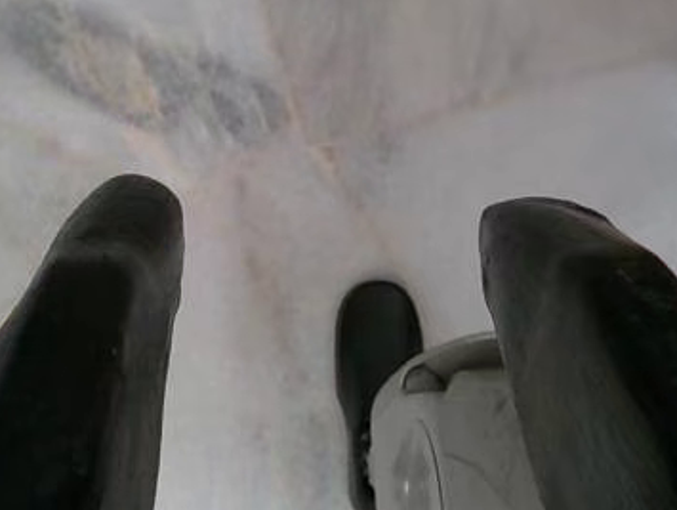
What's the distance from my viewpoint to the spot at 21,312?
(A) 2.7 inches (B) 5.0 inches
A
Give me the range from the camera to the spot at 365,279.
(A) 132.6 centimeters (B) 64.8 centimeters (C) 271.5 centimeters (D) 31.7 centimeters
B
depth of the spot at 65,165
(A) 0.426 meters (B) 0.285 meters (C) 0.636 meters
C
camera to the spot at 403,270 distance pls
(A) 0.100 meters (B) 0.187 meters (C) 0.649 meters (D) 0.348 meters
C
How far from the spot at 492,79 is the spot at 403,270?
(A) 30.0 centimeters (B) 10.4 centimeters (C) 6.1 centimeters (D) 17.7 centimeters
D
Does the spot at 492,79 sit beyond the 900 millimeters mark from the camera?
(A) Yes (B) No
B
